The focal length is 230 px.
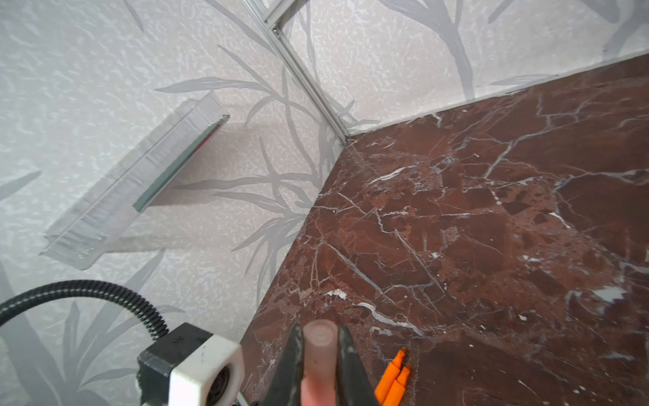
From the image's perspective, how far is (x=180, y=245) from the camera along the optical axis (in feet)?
1.710

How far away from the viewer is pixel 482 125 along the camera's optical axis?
0.458m

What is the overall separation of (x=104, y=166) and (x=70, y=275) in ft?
0.634

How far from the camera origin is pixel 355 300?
0.414 m

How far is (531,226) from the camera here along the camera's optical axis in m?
0.309

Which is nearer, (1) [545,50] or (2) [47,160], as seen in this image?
(2) [47,160]

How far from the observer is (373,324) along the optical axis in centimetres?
36.8

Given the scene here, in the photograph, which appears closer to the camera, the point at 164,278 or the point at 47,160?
the point at 47,160

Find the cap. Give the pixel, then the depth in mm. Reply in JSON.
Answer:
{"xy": [319, 336], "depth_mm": 84}

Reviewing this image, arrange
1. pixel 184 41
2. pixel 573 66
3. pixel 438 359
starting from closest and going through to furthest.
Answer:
pixel 438 359 < pixel 573 66 < pixel 184 41

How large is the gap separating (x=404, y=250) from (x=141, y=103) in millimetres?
587

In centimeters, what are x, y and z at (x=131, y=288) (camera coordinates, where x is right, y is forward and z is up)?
(-37.8, 46.7, -16.0)

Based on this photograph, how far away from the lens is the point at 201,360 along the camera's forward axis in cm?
12.0

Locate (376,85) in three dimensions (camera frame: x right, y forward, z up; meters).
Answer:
(0.167, 0.636, 0.310)

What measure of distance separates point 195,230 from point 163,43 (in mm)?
388

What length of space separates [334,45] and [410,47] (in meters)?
0.195

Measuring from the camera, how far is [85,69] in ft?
1.362

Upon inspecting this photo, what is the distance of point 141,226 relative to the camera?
476 millimetres
